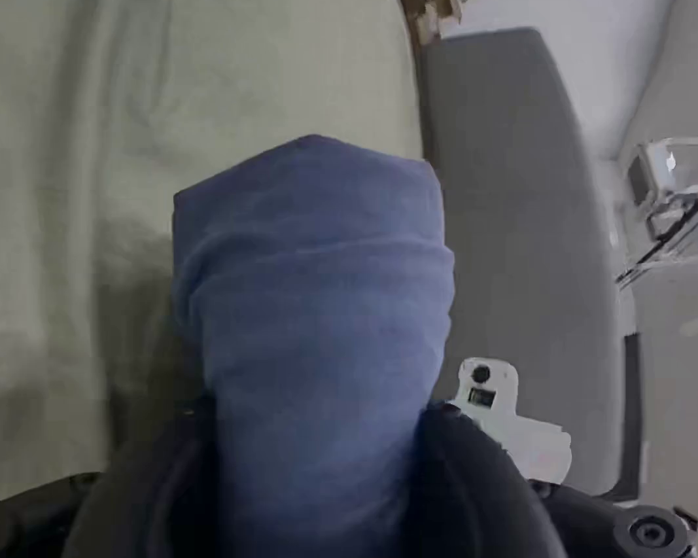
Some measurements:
### quick check: the surface at (602, 466) or the surface at (620, 59) closer to cam? Reply in plain English.
The surface at (602, 466), by the look of it.

### quick check: the surface at (369, 72) or the surface at (579, 76) closer to cam? Reply in plain English.
The surface at (369, 72), by the look of it.

### quick check: the surface at (371, 114) or the surface at (243, 148) closer to cam? Reply in plain English.
The surface at (243, 148), by the look of it.

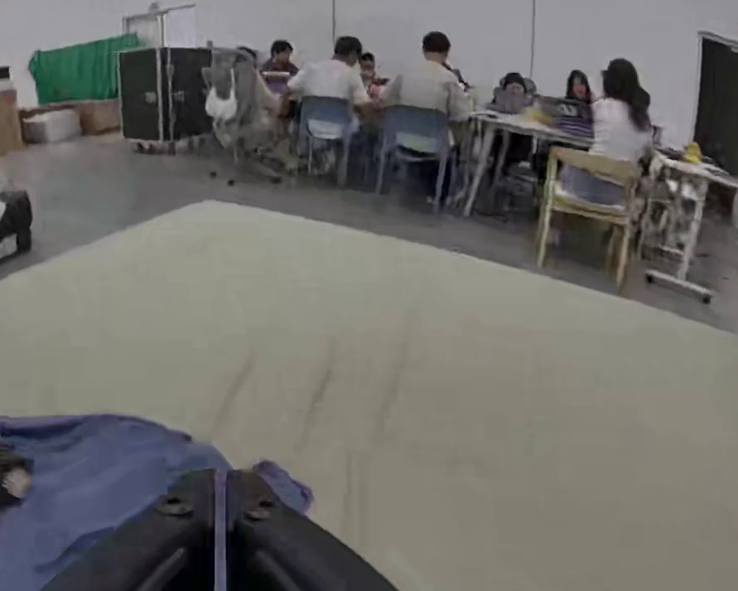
### quick check: the surface at (478, 79) or the surface at (149, 336) closer to cam? Reply in plain English.
The surface at (149, 336), by the look of it.

### quick check: the surface at (121, 100) or the surface at (191, 192) closer to cam? Reply in plain English.
The surface at (191, 192), by the look of it.

### quick check: the surface at (421, 312) or the surface at (344, 94) closer to cam? Reply in plain English.
The surface at (421, 312), by the look of it.

